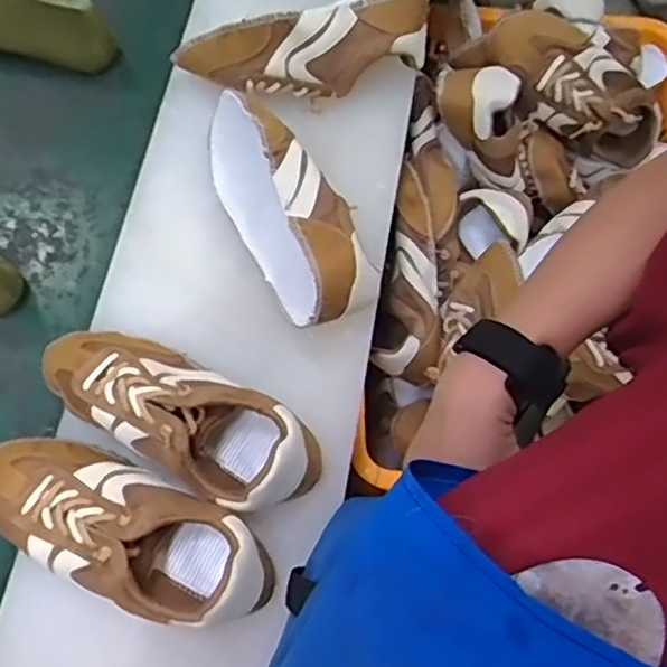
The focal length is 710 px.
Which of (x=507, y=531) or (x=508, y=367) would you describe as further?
(x=508, y=367)

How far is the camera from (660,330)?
0.322 meters

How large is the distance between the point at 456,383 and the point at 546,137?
491 mm

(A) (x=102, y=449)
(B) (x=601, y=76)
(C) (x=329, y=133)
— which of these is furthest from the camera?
(B) (x=601, y=76)

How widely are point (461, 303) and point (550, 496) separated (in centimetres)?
46.8

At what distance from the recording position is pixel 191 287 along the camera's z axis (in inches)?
24.96

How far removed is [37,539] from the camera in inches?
20.19

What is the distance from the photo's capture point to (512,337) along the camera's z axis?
0.400 m

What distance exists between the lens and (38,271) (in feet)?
2.224

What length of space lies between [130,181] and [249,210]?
0.526ft

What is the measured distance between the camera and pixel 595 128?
0.780 meters

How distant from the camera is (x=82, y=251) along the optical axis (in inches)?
27.04

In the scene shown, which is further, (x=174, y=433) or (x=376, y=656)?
(x=174, y=433)

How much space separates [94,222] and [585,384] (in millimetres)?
506

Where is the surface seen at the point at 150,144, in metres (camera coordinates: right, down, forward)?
(-0.180, -0.186, 0.700)

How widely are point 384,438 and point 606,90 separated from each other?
452 millimetres

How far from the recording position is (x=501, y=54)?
0.745m

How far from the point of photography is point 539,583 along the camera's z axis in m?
0.244

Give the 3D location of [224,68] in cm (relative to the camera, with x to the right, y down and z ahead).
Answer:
(-10.3, -24.9, 66.9)

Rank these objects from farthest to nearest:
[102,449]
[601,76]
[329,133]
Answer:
[601,76] > [329,133] > [102,449]

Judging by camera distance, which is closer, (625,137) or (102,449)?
(102,449)

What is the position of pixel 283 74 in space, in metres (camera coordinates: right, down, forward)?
(-0.047, -0.244, 0.669)

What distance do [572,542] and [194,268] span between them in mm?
464
